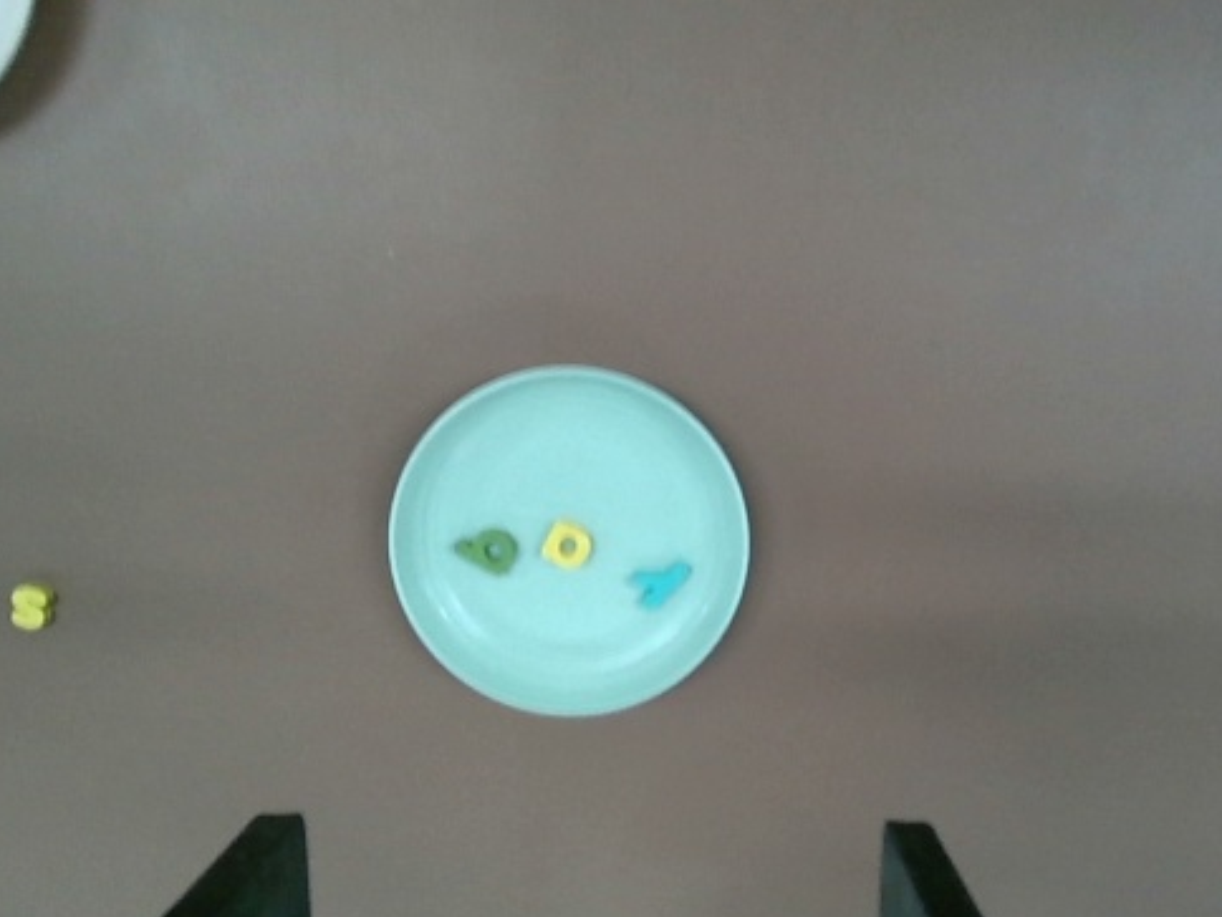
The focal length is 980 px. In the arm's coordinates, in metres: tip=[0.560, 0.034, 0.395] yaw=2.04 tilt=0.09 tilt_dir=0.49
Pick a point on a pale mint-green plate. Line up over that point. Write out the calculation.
Pale mint-green plate: pixel (597, 450)
Going straight down, the gripper lands at: (639, 453)
Error right in the image ≈ -0.024 m
Error up in the image ≈ 0.002 m
Image right, in the arm's axes = (cos(yaw), sin(yaw)) = (cos(2.04), sin(2.04)) = (-0.452, 0.892)
Image up, in the arm's axes = (-sin(yaw), cos(yaw)) = (-0.892, -0.452)
Move = error right * image right + error up * image up = -0.024 * (-0.452, 0.892) + 0.002 * (-0.892, -0.452) = (0.009, -0.022) m
Goal = tip + move = (0.560, 0.034) + (0.009, -0.022) = (0.569, 0.012) m
Length of the move = sqrt(0.009^2 + (-0.022)^2) = 0.024 m
Lined up before moving (within 0.02 m)? 0.024 >= 0.02, so no
